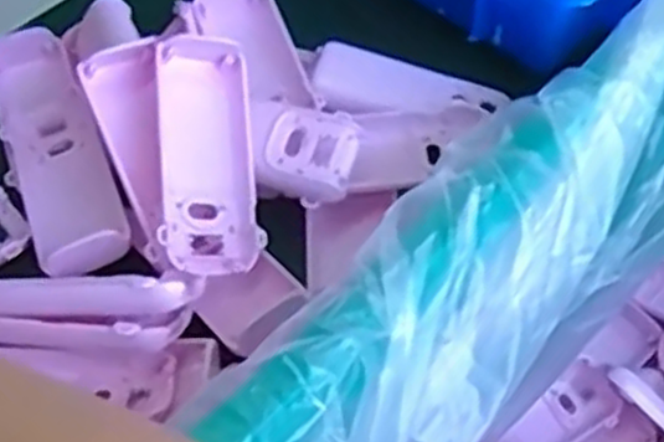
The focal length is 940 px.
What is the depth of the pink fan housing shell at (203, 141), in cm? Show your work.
Endpoints: (187, 33), (216, 277)
Actual span ≈ 11.1 cm
Span in pixels = √((216 − 187)² + (277 − 33)²) = 246 px
Depth = focal length × actual span ÷ span in pixels = 940 × 11.1 ÷ 246 = 42.4 cm
